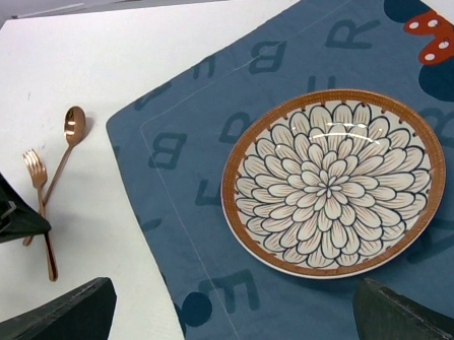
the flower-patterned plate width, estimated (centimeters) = 20.3
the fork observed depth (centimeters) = 55.2
